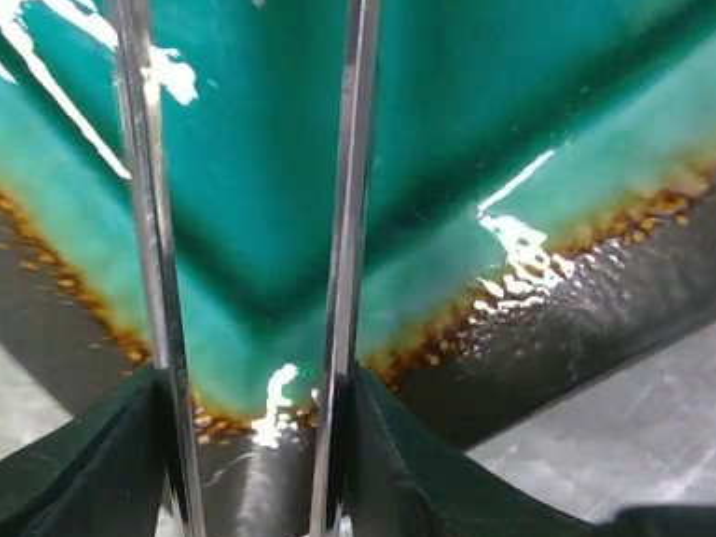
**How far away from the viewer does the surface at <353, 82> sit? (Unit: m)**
about 0.143 metres

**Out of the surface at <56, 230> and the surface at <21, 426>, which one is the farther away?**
the surface at <21, 426>

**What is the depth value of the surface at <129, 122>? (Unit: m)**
about 0.152 metres

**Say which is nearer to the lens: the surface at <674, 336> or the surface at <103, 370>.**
the surface at <674, 336>

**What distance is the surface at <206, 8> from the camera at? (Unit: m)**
about 0.140 metres

